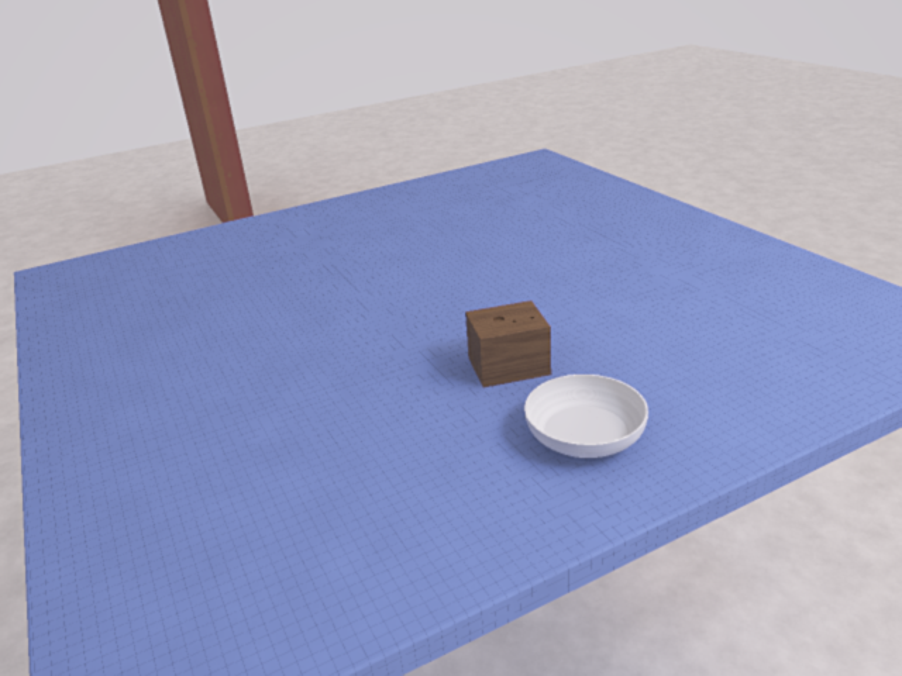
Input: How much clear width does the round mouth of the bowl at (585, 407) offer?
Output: 11 cm
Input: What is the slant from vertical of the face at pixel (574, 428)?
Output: 90°
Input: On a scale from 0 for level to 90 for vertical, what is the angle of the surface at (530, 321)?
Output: 1°
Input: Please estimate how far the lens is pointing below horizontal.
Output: 30°
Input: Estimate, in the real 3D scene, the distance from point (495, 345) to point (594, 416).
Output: 12 cm
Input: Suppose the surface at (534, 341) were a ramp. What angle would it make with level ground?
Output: 90°
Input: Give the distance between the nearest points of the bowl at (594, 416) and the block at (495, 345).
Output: 5 cm
